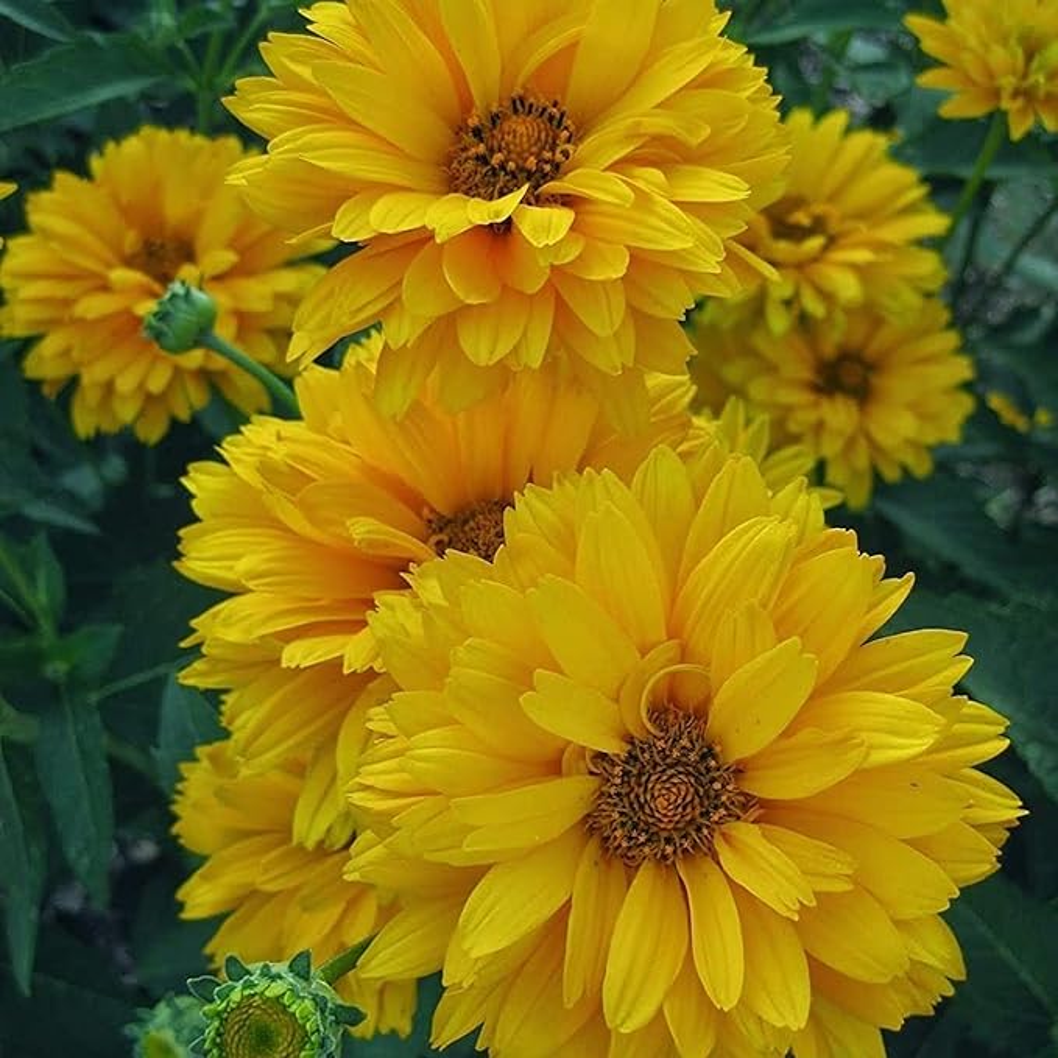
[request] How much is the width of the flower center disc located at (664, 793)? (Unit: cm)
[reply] Close to 1.7 centimeters.
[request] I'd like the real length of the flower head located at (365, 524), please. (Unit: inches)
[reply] About 2.9 inches, I think.
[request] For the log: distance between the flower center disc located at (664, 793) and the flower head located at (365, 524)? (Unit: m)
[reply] Approximately 0.050 meters.
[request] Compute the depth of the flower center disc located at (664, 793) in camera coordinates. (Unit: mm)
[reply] Somewhere near 276 millimeters.
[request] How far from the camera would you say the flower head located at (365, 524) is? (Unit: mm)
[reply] It's 292 millimeters away.
